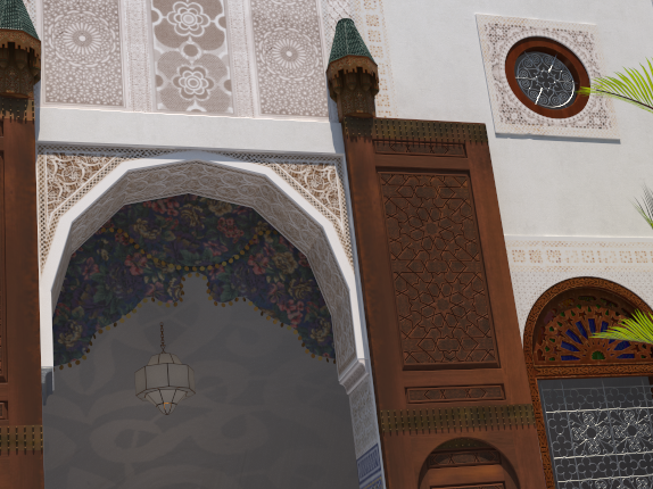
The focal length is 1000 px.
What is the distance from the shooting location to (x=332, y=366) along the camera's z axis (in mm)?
5912

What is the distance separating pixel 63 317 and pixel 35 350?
0.43m

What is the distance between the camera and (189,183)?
12.4ft

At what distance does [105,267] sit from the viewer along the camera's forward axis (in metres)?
3.69

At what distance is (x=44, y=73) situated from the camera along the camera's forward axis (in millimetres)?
3618

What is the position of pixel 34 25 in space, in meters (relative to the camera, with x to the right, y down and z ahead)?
(-1.02, -0.76, 3.68)

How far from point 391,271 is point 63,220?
3.71ft

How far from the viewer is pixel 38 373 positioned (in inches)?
122

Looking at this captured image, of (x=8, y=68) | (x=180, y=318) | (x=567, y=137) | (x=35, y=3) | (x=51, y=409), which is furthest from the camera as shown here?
(x=180, y=318)

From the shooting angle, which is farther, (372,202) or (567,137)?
(567,137)

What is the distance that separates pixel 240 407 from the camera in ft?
18.6

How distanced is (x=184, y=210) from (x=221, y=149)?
1.04 feet

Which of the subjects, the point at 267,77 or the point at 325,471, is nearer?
the point at 267,77

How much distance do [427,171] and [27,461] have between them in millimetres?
1762

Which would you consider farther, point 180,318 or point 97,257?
point 180,318

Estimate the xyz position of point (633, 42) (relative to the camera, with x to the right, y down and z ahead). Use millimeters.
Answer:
(1333, -871, 4396)

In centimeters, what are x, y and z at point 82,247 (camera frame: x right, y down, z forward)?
(-88, 2, 369)

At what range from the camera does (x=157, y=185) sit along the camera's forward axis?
12.2ft

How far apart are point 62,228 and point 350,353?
106cm

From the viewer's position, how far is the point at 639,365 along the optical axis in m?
3.74

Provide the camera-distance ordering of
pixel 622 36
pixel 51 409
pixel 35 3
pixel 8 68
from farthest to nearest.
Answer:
pixel 51 409
pixel 622 36
pixel 35 3
pixel 8 68

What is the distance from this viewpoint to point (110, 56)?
371 cm

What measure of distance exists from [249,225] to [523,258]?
106cm
